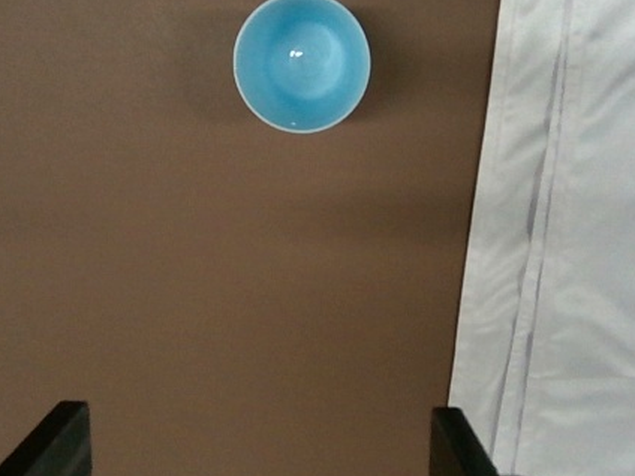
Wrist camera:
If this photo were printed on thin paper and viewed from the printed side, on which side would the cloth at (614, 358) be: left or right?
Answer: Right
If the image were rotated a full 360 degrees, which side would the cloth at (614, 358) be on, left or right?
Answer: Right
